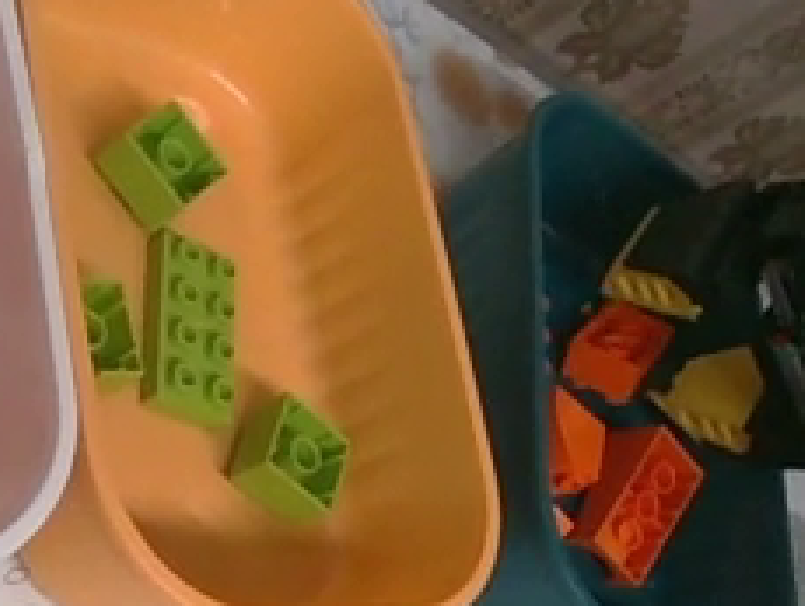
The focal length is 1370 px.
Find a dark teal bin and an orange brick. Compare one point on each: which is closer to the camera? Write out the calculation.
Dark teal bin: at (572, 229), depth ~ 63.7 cm
Orange brick: at (621, 345), depth ~ 55.8 cm
Compare the depths: 55.8 < 63.7
Closer to the camera: orange brick
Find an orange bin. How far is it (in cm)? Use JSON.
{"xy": [162, 1], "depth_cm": 48.3}
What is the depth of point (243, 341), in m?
0.489
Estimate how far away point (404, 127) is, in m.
0.488
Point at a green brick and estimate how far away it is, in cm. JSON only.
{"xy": [194, 281], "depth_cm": 46.2}
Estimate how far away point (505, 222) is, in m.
0.535
